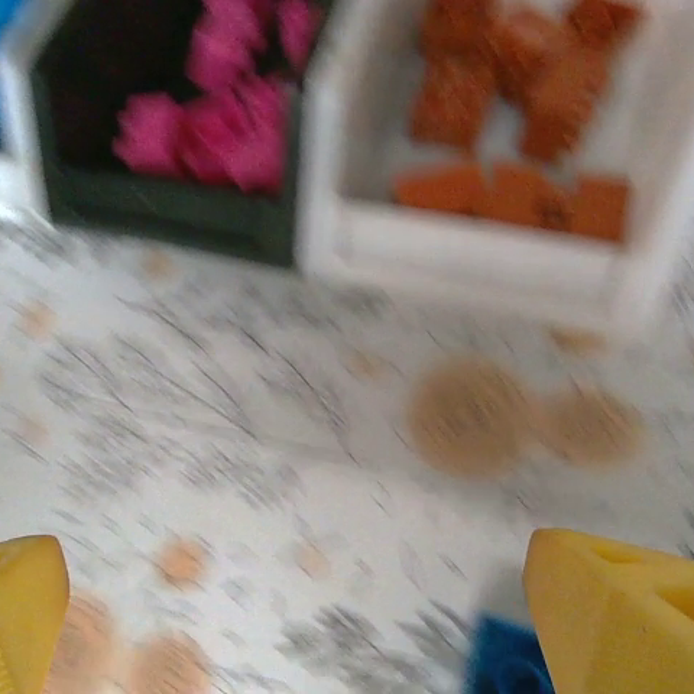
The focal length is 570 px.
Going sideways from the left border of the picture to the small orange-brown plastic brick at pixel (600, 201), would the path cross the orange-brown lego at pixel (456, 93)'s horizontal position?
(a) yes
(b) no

a

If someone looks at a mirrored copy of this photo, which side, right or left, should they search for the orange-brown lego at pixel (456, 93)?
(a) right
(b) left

b

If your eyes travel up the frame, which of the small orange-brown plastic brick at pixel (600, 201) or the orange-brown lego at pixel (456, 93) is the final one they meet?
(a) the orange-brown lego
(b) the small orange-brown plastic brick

a

